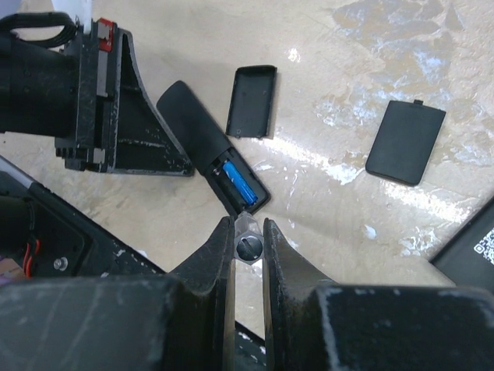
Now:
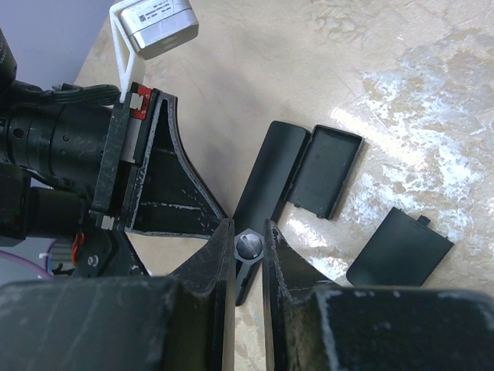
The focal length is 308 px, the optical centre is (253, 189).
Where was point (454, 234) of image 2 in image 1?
[443, 108]
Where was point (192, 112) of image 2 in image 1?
[158, 80]
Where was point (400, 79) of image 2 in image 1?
[365, 8]
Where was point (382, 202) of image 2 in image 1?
[377, 102]
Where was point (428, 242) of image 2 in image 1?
[427, 117]
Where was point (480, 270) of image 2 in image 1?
[470, 126]
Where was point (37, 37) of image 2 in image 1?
out of view
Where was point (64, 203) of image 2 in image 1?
[8, 205]
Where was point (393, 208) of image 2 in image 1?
[391, 102]
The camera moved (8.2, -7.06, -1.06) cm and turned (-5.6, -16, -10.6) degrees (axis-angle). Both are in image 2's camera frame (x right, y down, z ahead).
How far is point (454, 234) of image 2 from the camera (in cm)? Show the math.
In image 1: (443, 108)
Lens distortion: small
Corrected for the turn = (443, 108) rotated by (5.6, 16, 10.6) degrees = (621, 105)
Shift in x = 621 - 454 = 167 px
Pixels from centre = 621 - 253 = 368 px
Depth = (focal length · move right - pixels from centre · move ahead) / shift = (308 · 8.2 - 368 · (-1.06)) / 167 = (2525.6 - (-390.08)) / 167 = 2915.68 / 167 = 17.5 cm
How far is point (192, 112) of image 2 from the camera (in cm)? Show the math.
In image 1: (158, 80)
Lens distortion: small
Corrected for the turn = (158, 80) rotated by (5.6, 16, 10.6) degrees = (269, 42)
Shift in x = 269 - 192 = 77 px
Pixels from centre = 269 - 253 = 16 px
Depth = (focal length · move right - pixels from centre · move ahead) / shift = (308 · 8.2 - 16 · (-1.06)) / 77 = (2525.6 - (-16.96)) / 77 = 2542.56 / 77 = 33.0 cm
